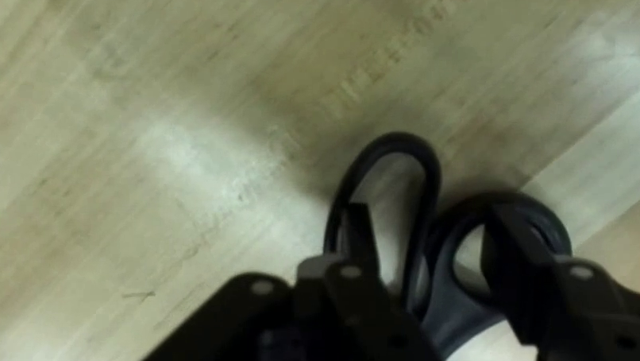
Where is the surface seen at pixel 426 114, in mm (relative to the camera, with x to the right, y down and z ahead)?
(31, -19, 171)

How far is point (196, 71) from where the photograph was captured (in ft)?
0.569

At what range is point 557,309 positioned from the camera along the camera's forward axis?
12.0 cm

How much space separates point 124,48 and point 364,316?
11.5cm

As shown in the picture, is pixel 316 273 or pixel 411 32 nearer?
pixel 316 273

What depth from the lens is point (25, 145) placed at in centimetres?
18.4

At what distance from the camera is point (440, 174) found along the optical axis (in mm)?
173

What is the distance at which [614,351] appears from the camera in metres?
0.093

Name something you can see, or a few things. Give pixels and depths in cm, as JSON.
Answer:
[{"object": "desk", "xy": [95, 132], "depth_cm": 18.1}, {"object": "scissors", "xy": [456, 316], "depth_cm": 18.3}]

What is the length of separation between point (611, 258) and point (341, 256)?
9.2 cm

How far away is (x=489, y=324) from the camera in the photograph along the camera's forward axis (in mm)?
186

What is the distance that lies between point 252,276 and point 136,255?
0.088m

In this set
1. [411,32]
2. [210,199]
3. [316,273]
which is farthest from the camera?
[210,199]

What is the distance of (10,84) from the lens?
0.179 m

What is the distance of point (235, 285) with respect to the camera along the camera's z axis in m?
0.118

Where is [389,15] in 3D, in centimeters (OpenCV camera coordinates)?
(2.0, -4.7, 16.4)

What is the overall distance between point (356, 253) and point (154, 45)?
8.8 cm

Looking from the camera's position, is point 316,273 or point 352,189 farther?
point 352,189
